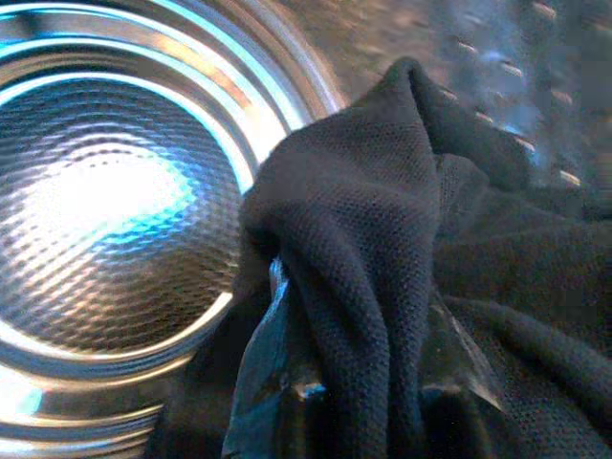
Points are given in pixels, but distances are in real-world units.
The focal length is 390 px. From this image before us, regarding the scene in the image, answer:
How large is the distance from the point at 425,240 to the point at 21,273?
0.443 m

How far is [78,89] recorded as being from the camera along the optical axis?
1.387 feet

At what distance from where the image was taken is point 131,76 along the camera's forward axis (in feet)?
1.464

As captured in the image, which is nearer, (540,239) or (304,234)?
(304,234)

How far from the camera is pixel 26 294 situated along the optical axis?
0.385 meters

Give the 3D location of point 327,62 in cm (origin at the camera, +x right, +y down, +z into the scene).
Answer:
(2.1, -19.5, 45.7)

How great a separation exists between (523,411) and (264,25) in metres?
0.472

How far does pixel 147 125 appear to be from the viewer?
1.461ft

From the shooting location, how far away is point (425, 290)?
0.062 metres

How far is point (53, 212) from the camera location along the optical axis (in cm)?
40.0

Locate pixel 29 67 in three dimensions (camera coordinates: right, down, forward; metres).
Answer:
(-0.287, -0.165, 0.397)

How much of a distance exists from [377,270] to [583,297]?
49mm

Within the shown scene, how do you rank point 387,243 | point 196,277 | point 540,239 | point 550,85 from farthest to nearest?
point 196,277 → point 550,85 → point 540,239 → point 387,243

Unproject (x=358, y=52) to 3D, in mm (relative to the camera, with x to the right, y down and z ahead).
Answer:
(54, -196, 432)

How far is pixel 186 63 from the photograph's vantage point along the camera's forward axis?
454 millimetres

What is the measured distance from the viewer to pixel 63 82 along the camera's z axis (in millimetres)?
418

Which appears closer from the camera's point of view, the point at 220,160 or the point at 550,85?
the point at 550,85

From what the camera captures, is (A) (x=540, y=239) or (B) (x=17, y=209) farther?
(B) (x=17, y=209)

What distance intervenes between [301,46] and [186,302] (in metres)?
0.324

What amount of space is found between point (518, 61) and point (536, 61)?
13 millimetres

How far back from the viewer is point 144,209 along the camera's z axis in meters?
0.435

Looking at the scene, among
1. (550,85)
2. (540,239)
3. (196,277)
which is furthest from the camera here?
(196,277)

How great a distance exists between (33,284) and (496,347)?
44.3 cm
